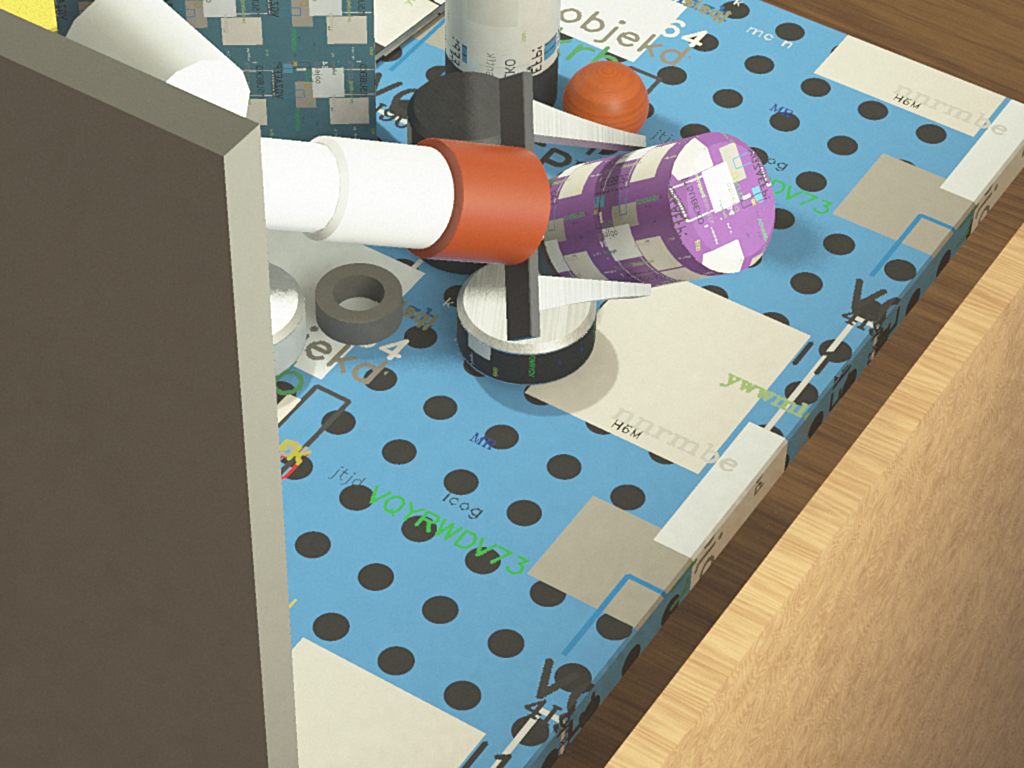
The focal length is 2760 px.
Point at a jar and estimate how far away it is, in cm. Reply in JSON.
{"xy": [660, 214], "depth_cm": 134.3}
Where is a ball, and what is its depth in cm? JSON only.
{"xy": [608, 96], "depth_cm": 178.4}
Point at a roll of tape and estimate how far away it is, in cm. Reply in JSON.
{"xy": [359, 321], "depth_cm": 167.7}
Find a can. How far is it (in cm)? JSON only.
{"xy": [524, 357], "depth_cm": 164.6}
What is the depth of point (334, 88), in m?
1.748
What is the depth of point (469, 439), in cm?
163.6
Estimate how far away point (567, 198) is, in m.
1.403
